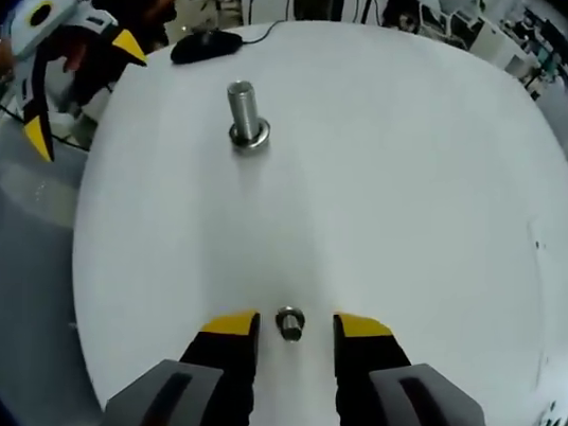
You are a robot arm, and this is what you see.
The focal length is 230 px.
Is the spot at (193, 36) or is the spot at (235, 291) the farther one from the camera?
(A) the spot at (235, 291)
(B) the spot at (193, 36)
(B) the spot at (193, 36)
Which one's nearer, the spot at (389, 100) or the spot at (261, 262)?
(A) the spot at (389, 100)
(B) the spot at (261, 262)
(B) the spot at (261, 262)
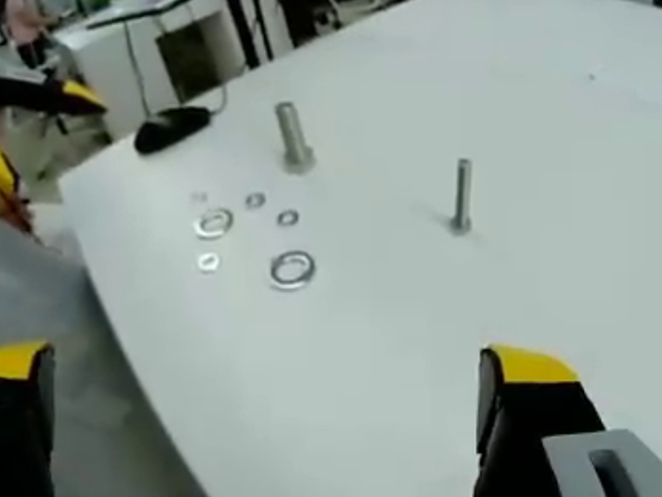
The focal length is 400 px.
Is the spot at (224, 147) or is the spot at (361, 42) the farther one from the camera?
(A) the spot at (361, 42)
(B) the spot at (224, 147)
(A) the spot at (361, 42)
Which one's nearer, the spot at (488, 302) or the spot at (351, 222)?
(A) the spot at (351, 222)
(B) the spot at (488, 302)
(B) the spot at (488, 302)
